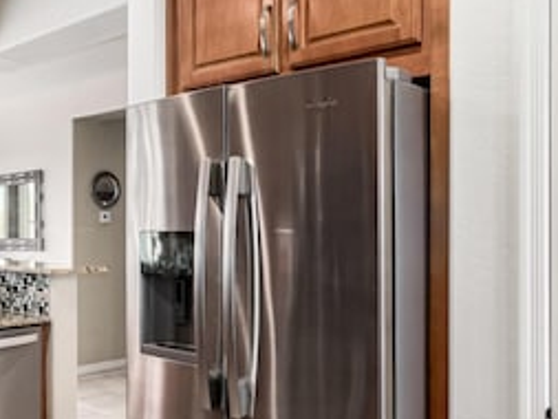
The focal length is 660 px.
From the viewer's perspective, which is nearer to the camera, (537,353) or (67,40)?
(537,353)

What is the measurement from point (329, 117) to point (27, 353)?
2393 mm

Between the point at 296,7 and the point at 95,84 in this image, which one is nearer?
the point at 296,7

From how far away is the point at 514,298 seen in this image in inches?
66.7

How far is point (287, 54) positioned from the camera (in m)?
2.09

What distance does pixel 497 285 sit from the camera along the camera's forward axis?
5.68 ft

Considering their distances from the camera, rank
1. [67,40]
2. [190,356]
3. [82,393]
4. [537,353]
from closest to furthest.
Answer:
1. [537,353]
2. [190,356]
3. [67,40]
4. [82,393]

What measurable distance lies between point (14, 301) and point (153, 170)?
202cm

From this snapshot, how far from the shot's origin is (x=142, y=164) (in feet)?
7.00

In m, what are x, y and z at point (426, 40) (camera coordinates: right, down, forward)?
(0.37, -0.44, 1.85)

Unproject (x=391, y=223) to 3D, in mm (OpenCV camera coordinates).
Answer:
(262, 38, 1690)

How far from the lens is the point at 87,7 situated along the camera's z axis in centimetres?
335

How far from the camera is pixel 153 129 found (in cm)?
209

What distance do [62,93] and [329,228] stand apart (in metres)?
4.92

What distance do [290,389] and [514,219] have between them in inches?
27.4

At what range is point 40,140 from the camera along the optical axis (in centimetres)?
623

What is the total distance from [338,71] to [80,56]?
144 inches

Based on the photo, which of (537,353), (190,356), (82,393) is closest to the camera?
(537,353)

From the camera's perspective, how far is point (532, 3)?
1.70 m

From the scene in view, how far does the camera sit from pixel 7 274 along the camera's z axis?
3.69 m

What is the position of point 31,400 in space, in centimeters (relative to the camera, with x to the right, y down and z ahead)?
(-133, 102, 336)

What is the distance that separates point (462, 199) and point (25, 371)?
8.29 ft
